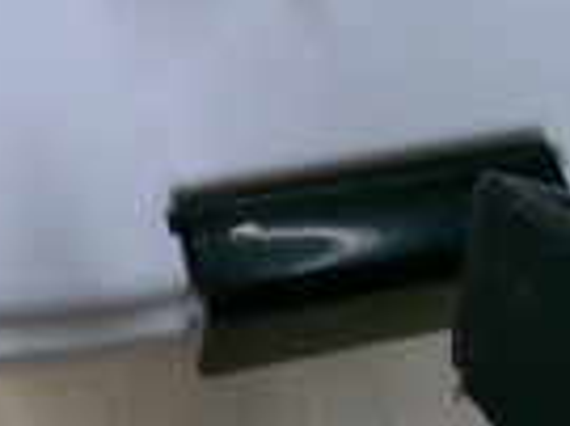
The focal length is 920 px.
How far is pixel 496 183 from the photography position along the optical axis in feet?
0.33

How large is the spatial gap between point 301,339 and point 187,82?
0.05m

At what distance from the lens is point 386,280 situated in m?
0.16

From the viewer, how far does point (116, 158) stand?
5.97 inches

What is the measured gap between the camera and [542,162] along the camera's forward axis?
0.569 feet

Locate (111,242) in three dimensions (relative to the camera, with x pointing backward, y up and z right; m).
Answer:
(-0.148, -0.005, -0.028)

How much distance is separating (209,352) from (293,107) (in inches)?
1.77

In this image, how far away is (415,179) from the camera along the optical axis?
166 millimetres

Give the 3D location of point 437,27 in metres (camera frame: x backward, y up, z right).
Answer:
(-0.176, 0.034, 0.027)

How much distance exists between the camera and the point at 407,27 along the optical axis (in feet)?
0.57

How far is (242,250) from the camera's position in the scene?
0.504 ft

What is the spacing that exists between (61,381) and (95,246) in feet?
0.49

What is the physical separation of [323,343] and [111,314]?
0.04 metres

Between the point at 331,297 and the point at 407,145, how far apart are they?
0.03 metres

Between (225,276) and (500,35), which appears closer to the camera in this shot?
(225,276)

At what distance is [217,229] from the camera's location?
0.15m

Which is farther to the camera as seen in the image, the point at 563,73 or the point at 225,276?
the point at 563,73

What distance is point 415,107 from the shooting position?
6.69 inches

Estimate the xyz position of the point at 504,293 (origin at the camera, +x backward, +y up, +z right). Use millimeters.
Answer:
(-100, -8, 21)

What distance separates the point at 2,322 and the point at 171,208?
33mm
